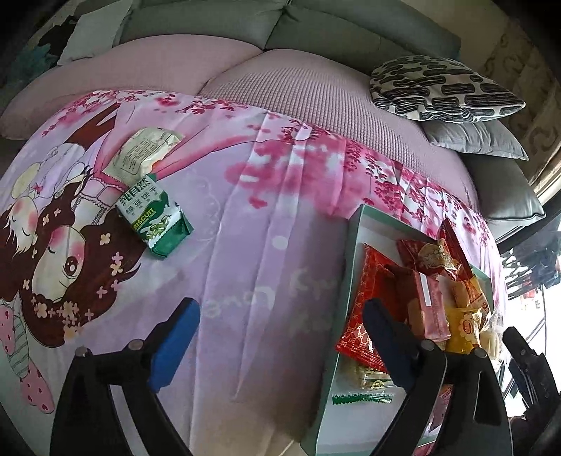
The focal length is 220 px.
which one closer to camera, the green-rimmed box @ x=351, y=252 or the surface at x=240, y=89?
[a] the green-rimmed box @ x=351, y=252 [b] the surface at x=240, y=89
[a] the green-rimmed box @ x=351, y=252
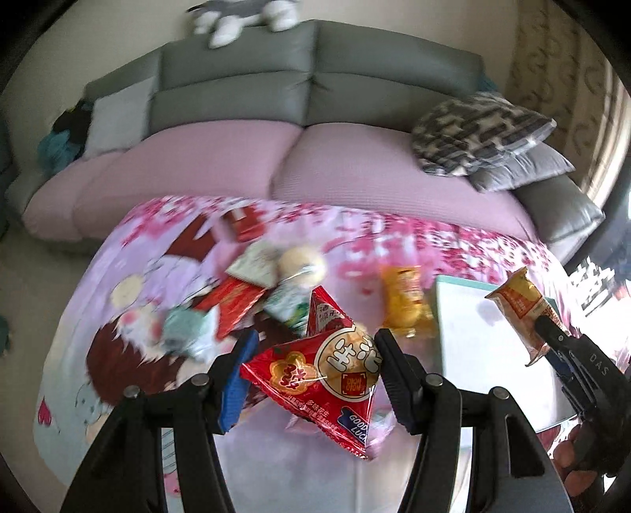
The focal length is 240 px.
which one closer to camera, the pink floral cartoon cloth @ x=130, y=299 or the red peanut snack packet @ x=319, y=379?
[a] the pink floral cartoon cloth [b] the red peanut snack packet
[b] the red peanut snack packet
